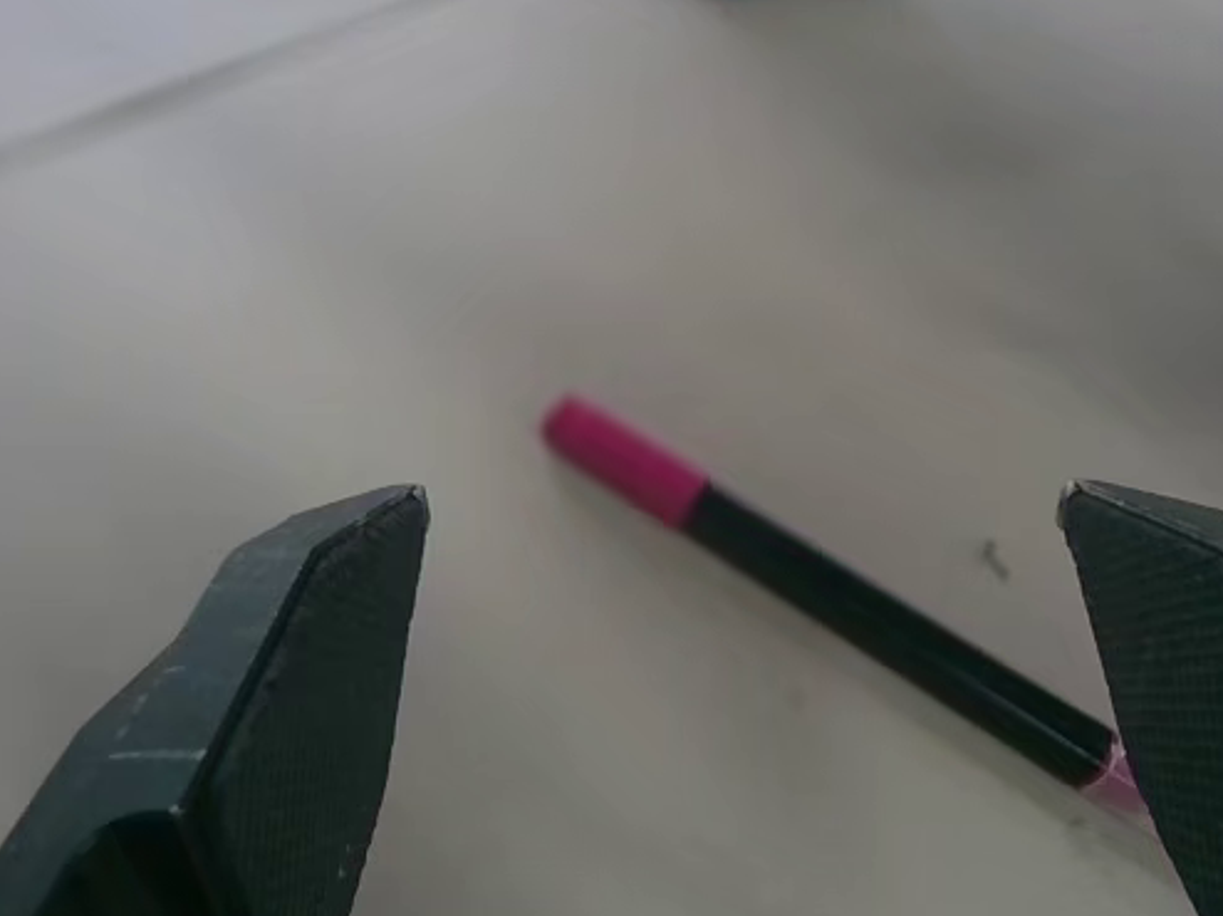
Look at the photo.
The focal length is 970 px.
Q1. How long would the pen be if I held it up to a ruler?
A1. 112 mm

Q2. How far into the scene is the pen, counting from the camera?
A2. 166 mm

Q3. I'm curious how wide the pen is.
A3. 11 mm

